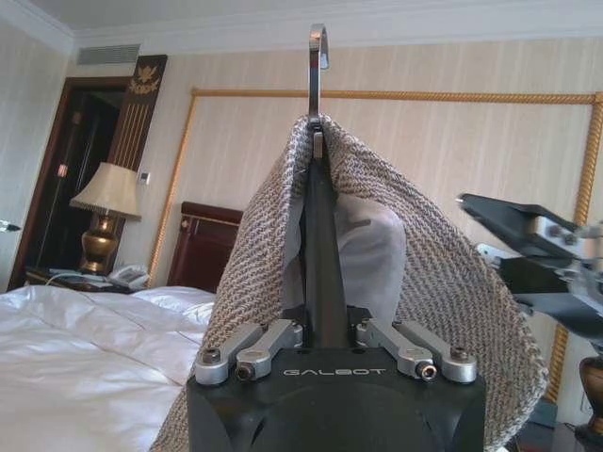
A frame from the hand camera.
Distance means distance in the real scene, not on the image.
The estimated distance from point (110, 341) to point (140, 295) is 79 cm.
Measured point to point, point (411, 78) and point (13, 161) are 313 cm apart.
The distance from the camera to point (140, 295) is 188 cm.
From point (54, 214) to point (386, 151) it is 292 cm.
